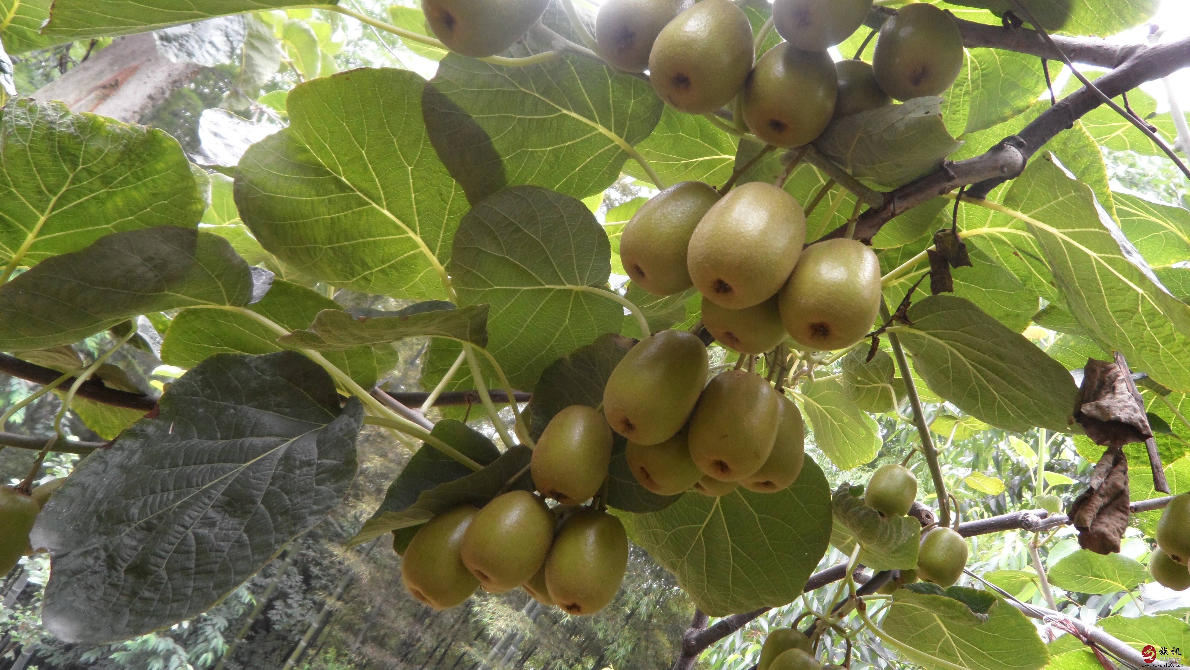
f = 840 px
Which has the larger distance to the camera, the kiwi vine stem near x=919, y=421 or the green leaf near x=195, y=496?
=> The kiwi vine stem
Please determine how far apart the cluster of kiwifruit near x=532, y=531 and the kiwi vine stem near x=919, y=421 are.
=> 23.9 cm
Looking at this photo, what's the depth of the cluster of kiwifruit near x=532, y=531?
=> 35.6 cm
